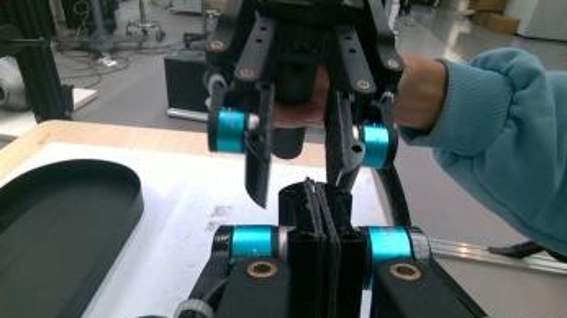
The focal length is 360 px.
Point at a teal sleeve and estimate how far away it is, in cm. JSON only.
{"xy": [523, 138], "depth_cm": 24.4}
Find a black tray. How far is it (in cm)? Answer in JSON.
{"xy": [56, 222], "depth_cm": 40.5}
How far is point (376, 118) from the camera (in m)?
0.157
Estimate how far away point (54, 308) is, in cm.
31.6
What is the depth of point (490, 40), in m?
3.975
